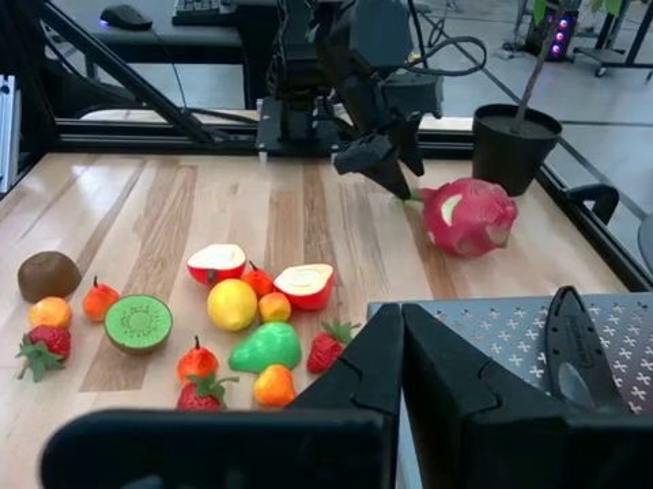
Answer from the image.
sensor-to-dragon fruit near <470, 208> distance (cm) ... 45.2
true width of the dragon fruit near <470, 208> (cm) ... 9.6
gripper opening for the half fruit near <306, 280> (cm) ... 5.4
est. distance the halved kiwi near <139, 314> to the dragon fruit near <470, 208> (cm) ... 32.3
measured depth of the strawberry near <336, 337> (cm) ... 37.8
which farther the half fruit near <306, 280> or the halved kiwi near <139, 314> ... half fruit
